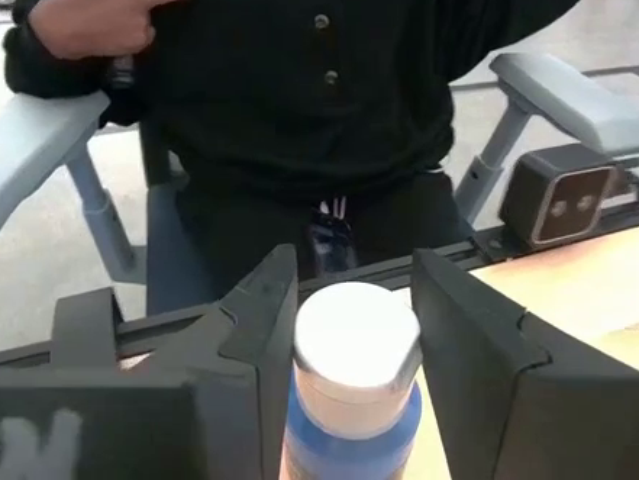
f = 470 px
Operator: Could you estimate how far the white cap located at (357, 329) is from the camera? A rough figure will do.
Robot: 10 centimetres
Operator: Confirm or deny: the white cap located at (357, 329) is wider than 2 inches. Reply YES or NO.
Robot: NO
